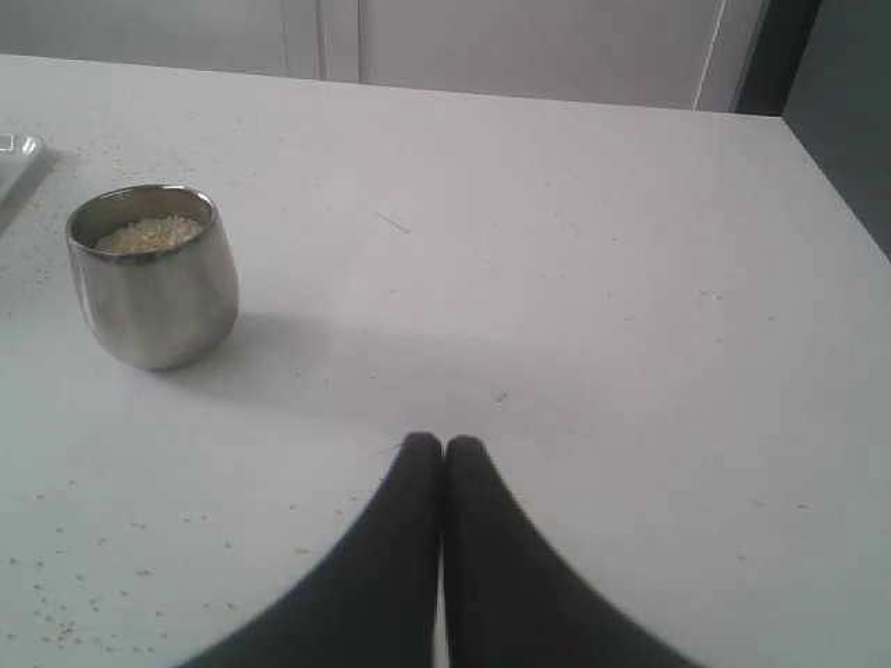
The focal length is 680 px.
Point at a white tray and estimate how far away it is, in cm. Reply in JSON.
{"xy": [22, 152], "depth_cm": 54.0}
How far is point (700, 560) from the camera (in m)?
0.287
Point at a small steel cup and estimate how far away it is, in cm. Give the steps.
Position in the image: (159, 309)
Endpoints: (132, 187), (177, 364)
Apparent span = √((177 − 132)² + (364 − 187)²) = 183 px
Actual span ≈ 9.3 cm
Distance from the camera = focal length × actual span ÷ apparent span = 680 × 9.3 ÷ 183 = 34.6 cm
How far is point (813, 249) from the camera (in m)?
0.492
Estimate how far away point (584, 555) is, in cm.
28.5
